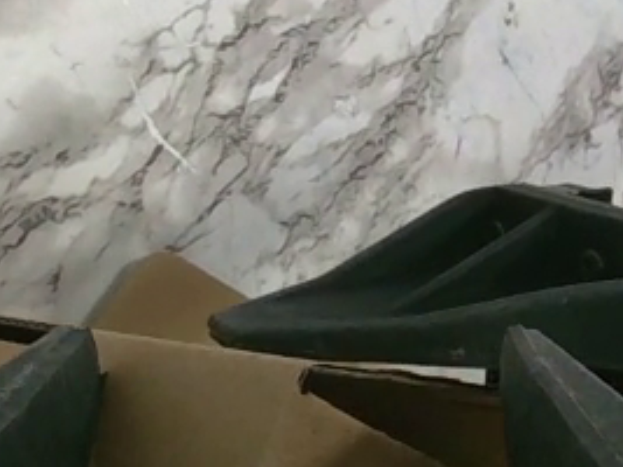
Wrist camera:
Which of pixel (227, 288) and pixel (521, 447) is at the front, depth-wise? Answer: That would be pixel (521, 447).
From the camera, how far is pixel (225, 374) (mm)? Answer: Around 132 millimetres.
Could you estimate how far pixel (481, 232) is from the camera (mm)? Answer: 234 millimetres or so.
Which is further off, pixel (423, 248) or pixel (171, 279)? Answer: The more distant is pixel (171, 279).
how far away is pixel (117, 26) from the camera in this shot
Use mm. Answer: About 310 millimetres.
